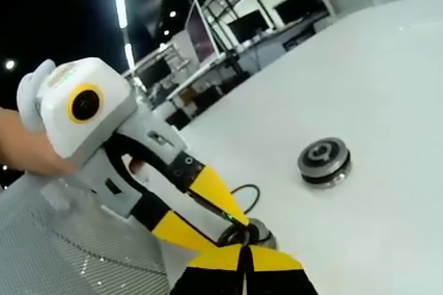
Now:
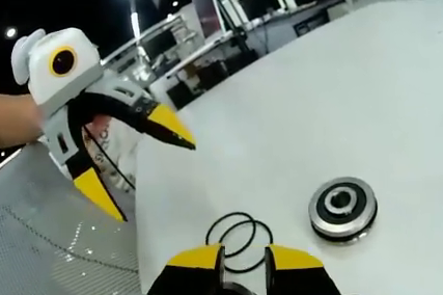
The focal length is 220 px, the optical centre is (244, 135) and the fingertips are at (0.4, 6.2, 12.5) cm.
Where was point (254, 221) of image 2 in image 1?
[257, 187]
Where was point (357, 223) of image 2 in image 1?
[333, 164]
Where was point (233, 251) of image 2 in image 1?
[245, 210]
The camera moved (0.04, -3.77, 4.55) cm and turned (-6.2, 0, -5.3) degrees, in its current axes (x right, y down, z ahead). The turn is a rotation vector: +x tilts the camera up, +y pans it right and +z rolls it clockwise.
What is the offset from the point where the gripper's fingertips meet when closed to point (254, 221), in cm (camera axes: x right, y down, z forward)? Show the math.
Match in image 1: (257, 187)
Lens distortion: small
Corrected for the turn = (257, 187) rotated by (6.2, 0, 5.3) degrees = (253, 163)
Parallax in y = 163 − 221 = -58 px
Pixels from centre = 163 − 135 = 28 px
Depth = (focal length × move down − pixels from centre × move ahead) ÷ parallax = (220 × (-3.77) − 28 × 4.55) ÷ (-58) = (-829.4 − 127.4) ÷ (-58) = -956.8 ÷ (-58) = 16.5 cm
Right of the camera ≈ 0.8 cm
Down from the camera ≈ 6.8 cm
Offset = (right, down, depth) − fingertips = (0.8, 6.8, 16.5) − (0.4, 6.2, 12.5) = (0.4, 0.6, 4.0) cm
Between the fingers? no
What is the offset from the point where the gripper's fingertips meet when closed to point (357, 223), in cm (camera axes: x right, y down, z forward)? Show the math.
Match in image 1: (333, 164)
Lens distortion: too large to triangulate
Depth by eye ≈ 10.1 cm
Right of the camera ≈ 6.1 cm
Down from the camera ≈ 4.8 cm
Offset = (right, down, depth) − fingertips = (6.1, 4.8, 10.1) − (0.4, 6.2, 12.5) = (5.7, -1.4, -2.4) cm
Between the fingers? no
